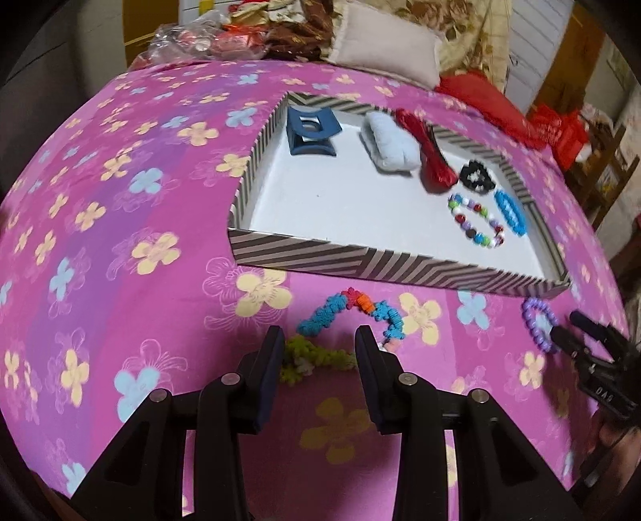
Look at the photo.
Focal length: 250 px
At what distance from the camera does the white fluffy clip seen at column 390, row 146 appear?
1. 0.21 meters 2. 0.61 meters 3. 0.36 meters 4. 0.12 meters
Answer: 1
distance from camera to the striped tray seen at column 360, row 261?
1. 0.01 meters 2. 0.07 meters 3. 0.14 meters 4. 0.03 meters
Answer: 3
Say the depth of the point at column 175, row 289.
1. 0.20 meters 2. 0.10 meters 3. 0.14 meters 4. 0.07 meters
Answer: 3
If I drew a straight line from the striped tray seen at column 360, row 261 to the white fluffy clip seen at column 390, row 146, how long would it be?
1. 0.31 meters 2. 0.14 meters
Answer: 2
How far away does the point at column 432, row 369 sit from the point where this was shot?
1. 0.14 meters 2. 0.21 meters 3. 0.32 meters 4. 0.49 meters
Answer: 1
how far away is the point at column 389, row 89 from the point at column 313, row 103
1. 0.28 meters 2. 0.50 meters
Answer: 1
